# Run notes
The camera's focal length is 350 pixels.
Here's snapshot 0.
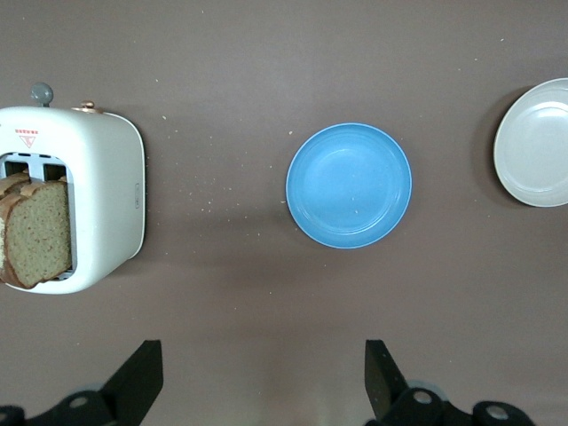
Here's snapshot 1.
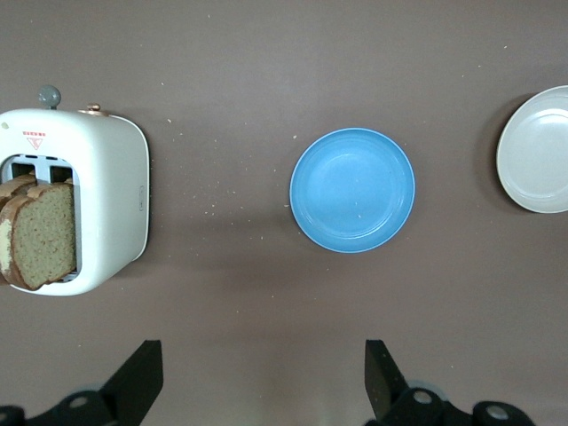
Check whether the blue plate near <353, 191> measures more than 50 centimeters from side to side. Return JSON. {"estimate": false}
